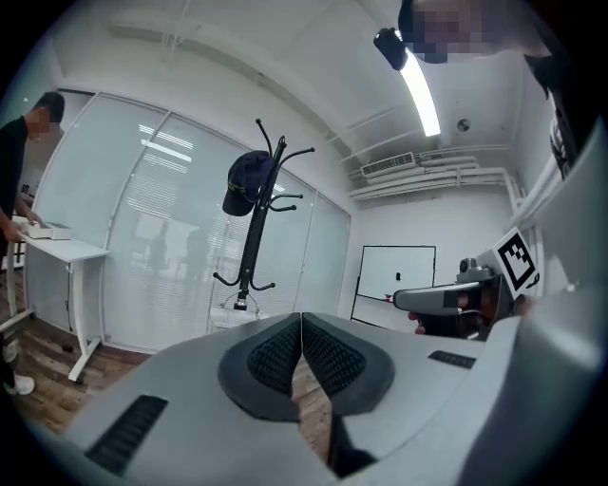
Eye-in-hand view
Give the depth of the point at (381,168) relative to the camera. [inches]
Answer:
82.2 in.
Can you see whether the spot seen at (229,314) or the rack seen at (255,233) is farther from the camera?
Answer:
The rack.
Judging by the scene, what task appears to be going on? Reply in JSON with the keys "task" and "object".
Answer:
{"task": "hanging a cap on a coat stand or taking it off", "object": "dark cap"}
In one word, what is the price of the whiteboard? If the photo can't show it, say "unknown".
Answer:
Unknown
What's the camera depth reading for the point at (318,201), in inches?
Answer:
88.1 in.
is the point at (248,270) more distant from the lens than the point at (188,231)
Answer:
Nope.
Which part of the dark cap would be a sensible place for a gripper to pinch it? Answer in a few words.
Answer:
The edge of its brim
